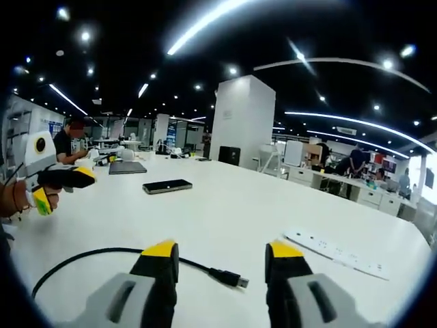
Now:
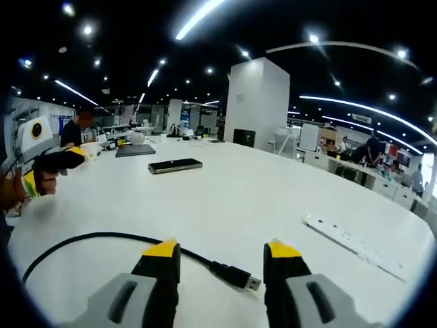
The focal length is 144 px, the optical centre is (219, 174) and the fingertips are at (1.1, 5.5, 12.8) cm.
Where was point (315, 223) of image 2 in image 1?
[293, 235]
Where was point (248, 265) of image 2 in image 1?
[238, 270]
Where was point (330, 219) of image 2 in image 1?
[308, 231]
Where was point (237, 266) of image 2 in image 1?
[229, 270]
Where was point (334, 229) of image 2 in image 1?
[311, 240]
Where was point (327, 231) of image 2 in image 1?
[304, 242]
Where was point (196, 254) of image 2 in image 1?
[196, 263]
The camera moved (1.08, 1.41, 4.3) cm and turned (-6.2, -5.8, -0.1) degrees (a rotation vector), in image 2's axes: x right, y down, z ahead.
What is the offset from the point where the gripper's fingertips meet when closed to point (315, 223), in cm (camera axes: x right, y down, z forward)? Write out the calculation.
Same point in image 1: (293, 235)
Lens distortion: too large to triangulate
Depth ~ 20.4 cm
Right of the camera ~ 16.8 cm
Down from the camera ~ 8.6 cm
From the fingertips = (right, down, depth) - fingertips = (16.8, 8.6, 20.4) - (1.1, 5.5, 12.8) = (15.7, 3.1, 7.6) cm
Is that point where the fingertips would close? no
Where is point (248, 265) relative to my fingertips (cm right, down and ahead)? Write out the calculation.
Same point in image 1: (238, 270)
Lens distortion: too large to triangulate
Depth ~ 13.6 cm
Right of the camera ~ 3.2 cm
Down from the camera ~ 10.2 cm
From the fingertips = (right, down, depth) - fingertips = (3.2, 10.2, 13.6) - (1.1, 5.5, 12.8) = (2.1, 4.7, 0.8) cm
Is that point where the fingertips would close? no
